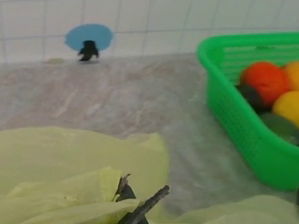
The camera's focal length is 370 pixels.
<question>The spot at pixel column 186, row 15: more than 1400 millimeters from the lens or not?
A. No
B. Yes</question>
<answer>A</answer>
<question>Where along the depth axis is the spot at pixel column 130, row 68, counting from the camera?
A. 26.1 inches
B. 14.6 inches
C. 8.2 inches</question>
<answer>A</answer>
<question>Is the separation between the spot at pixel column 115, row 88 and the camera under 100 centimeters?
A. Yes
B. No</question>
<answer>A</answer>
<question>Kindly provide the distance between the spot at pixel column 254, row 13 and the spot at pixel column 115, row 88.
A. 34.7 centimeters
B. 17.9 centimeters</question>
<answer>A</answer>
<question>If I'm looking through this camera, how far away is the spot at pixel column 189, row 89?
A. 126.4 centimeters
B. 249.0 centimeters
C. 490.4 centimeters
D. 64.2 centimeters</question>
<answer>D</answer>
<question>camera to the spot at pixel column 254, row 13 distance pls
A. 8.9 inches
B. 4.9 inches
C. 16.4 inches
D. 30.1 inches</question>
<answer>D</answer>
